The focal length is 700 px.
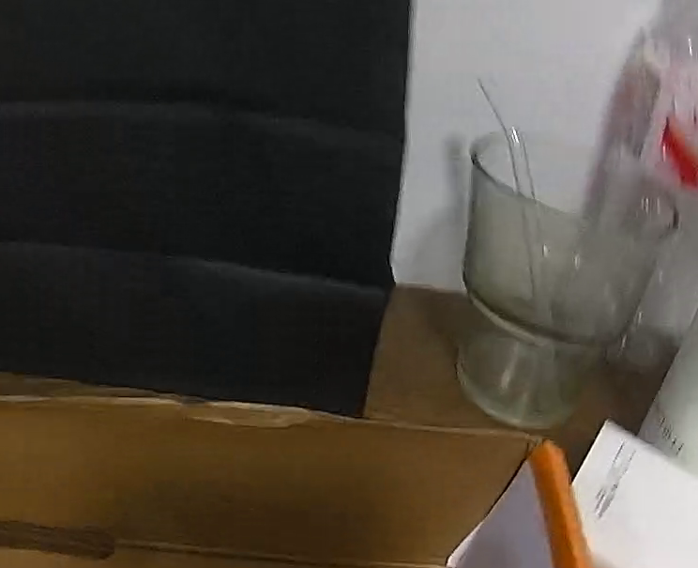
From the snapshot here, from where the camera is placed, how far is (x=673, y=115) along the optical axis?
11.34 inches

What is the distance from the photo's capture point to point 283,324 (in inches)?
10.99

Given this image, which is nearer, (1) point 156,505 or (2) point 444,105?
(1) point 156,505

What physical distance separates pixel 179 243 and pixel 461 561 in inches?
6.20

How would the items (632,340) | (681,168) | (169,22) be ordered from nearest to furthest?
(169,22)
(681,168)
(632,340)

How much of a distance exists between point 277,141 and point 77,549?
0.159 metres

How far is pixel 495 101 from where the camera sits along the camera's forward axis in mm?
340

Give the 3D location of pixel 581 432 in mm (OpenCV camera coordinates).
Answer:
(109, 62, 306)

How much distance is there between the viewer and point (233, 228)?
262 mm

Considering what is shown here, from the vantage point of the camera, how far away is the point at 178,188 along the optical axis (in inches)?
10.03

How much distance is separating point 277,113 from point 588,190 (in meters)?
0.171

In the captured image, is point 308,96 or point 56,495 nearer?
point 56,495

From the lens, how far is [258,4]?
0.215m

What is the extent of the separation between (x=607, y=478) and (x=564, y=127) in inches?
7.12

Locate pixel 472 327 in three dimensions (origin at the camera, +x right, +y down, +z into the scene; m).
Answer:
(0.053, 0.017, 0.300)

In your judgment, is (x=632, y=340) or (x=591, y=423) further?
(x=632, y=340)

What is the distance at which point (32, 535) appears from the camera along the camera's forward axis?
21.3 centimetres

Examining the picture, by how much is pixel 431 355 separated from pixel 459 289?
0.062m

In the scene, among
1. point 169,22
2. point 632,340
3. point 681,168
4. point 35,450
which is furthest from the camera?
point 632,340

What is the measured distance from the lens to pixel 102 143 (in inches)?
9.72

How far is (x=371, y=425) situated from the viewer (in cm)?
19.2

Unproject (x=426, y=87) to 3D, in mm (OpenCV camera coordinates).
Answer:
(41, -99, 338)

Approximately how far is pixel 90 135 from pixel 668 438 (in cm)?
25.8
